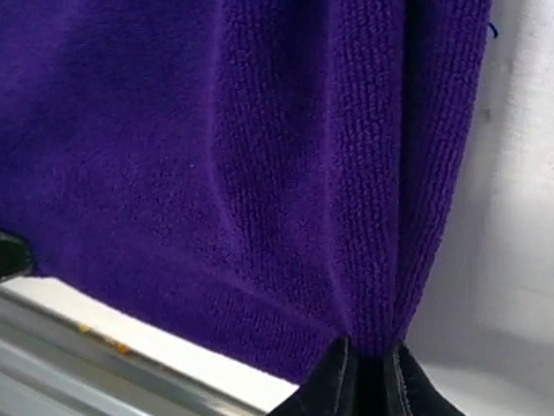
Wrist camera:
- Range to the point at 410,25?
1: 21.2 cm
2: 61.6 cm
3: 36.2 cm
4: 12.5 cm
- 4
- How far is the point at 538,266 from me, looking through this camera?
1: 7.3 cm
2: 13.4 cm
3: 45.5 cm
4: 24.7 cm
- 2
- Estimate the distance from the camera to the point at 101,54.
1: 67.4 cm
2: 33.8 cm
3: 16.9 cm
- 3
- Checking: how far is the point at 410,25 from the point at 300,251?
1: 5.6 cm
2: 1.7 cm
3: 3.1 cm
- 1
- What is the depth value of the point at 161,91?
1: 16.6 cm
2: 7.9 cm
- 1
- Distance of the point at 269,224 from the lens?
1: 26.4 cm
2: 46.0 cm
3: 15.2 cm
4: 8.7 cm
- 3
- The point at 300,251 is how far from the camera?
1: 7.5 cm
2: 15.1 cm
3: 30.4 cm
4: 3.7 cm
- 2
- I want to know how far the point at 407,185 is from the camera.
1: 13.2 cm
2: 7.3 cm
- 1
